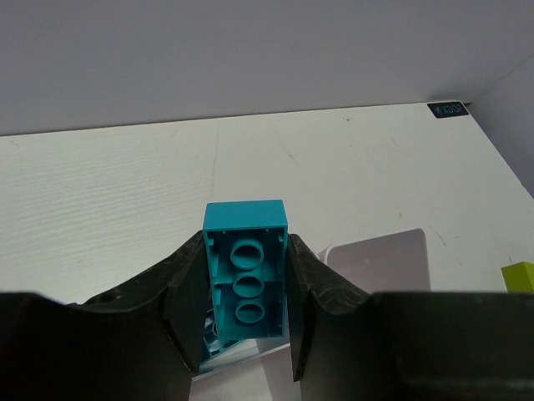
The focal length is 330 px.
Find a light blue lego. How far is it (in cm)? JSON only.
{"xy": [245, 233], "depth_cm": 13.2}
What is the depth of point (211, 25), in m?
0.28
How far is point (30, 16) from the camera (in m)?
0.22
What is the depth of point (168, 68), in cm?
29.8
